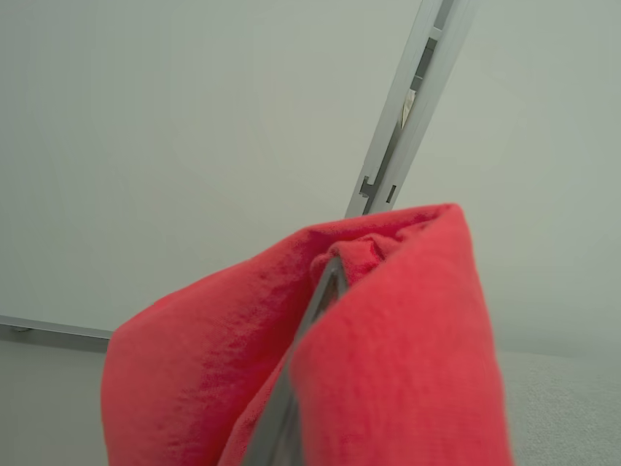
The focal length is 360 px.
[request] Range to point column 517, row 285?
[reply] 78.5 centimeters
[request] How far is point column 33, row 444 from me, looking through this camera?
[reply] 56.3 centimeters
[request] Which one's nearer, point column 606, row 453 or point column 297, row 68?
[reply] Point column 606, row 453
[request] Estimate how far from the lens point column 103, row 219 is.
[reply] 62.2 centimeters
